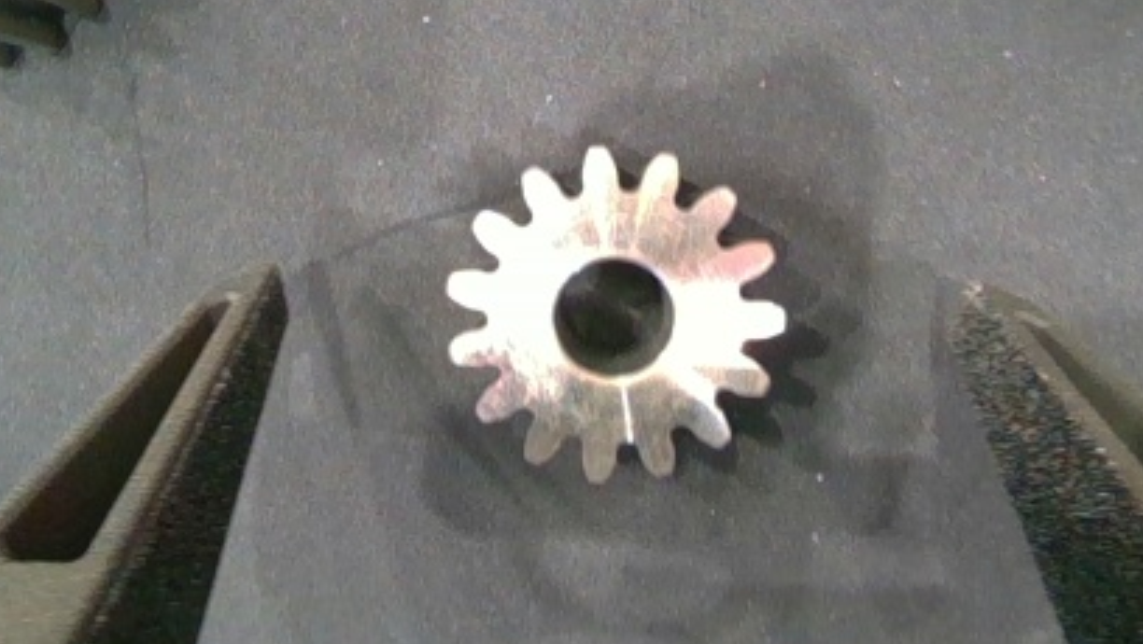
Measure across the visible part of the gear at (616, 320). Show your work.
True span ≈ 3.7 cm
Opposite edges: (609, 151), (622, 442)
Span in pixels = sqrt((622 - 609)^2 + (442 - 151)^2) = 291 px
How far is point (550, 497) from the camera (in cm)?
14.2
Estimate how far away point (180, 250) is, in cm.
13.8
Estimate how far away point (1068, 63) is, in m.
0.130
